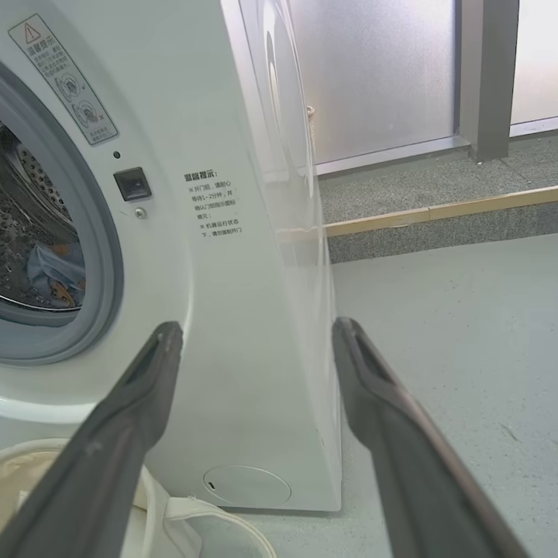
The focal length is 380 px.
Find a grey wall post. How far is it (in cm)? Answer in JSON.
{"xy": [487, 67], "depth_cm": 94.8}
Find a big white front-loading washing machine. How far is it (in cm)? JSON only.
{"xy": [132, 111], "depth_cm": 23.6}
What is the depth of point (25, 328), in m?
0.448
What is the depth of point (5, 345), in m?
0.427
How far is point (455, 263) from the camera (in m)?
0.918
